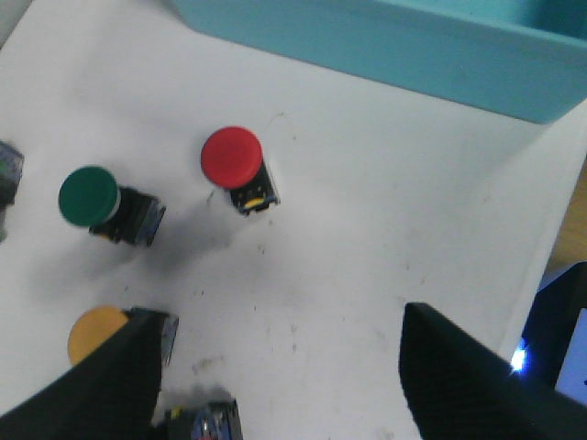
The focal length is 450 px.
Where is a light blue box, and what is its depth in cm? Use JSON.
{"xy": [394, 50], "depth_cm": 29.0}
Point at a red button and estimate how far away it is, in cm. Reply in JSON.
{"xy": [231, 156], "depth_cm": 27.2}
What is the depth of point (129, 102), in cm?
37.4
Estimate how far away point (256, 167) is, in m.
0.271
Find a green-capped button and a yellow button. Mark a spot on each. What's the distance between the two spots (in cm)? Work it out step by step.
Green-capped button: at (88, 194), depth: about 28.0 cm
Yellow button: at (96, 333), depth: about 25.8 cm
Offset in the image plane: about 8.1 cm
Depth offset = 28.0 - 25.8 = 2.2 cm
Straight-line distance = sqrt(offset in the image plane^2 + depth offset^2) = sqrt(8.1^2 + 2.2^2) = 8.4 cm
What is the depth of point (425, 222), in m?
0.316
